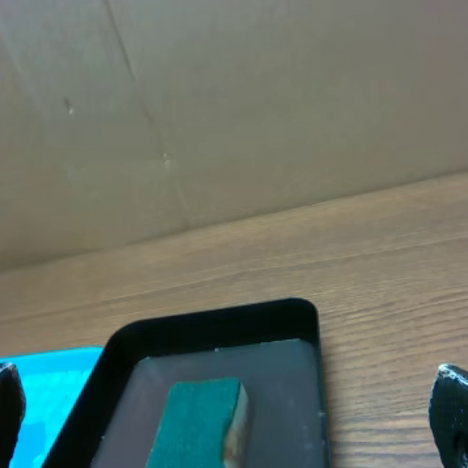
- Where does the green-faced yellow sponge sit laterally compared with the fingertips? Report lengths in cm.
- 1.6 centimeters left
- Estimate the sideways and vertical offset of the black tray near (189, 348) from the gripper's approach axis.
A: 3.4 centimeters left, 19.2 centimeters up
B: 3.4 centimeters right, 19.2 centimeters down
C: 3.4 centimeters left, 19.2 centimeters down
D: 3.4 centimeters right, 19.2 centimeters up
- C
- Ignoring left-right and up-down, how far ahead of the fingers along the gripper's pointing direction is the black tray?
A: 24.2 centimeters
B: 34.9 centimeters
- A
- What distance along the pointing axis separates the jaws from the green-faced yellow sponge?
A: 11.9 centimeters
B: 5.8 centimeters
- A
